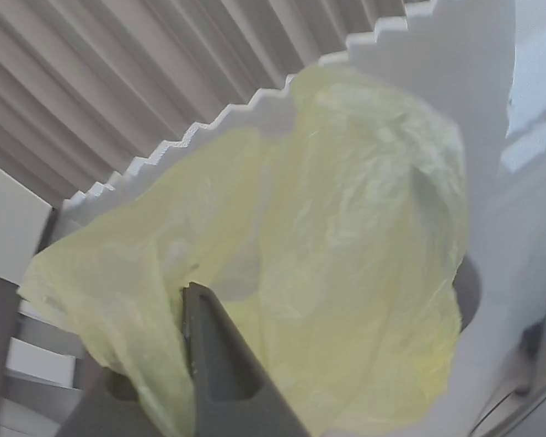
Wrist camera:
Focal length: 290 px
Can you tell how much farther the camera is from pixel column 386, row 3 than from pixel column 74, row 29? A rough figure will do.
~0.3 m
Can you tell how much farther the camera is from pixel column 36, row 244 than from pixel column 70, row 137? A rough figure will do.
~0.2 m
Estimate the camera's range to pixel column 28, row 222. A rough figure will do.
~1.5 m
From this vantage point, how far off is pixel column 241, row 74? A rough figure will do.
~1.3 m
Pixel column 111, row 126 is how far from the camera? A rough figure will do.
~1.4 m
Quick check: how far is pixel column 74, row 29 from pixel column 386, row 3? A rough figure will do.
~1.5 m
